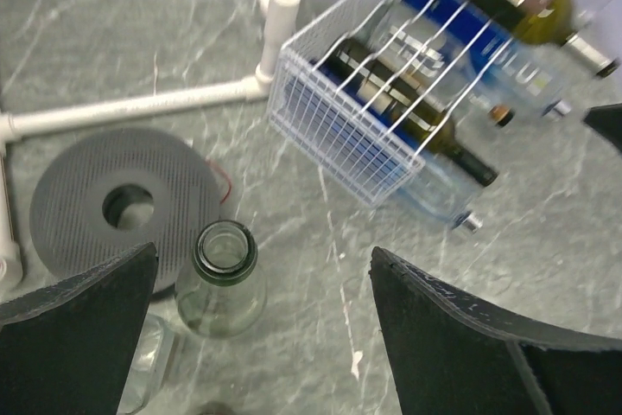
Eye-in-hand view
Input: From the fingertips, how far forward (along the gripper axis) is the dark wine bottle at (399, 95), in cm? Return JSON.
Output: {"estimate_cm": 36.2}
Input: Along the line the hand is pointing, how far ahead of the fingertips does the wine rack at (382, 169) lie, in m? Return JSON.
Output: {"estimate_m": 0.234}
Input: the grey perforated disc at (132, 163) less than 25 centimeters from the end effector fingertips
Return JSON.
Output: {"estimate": false}
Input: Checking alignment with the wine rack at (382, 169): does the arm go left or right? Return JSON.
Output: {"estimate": "right"}
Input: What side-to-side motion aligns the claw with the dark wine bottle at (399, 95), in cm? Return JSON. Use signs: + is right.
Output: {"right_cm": 16.8}
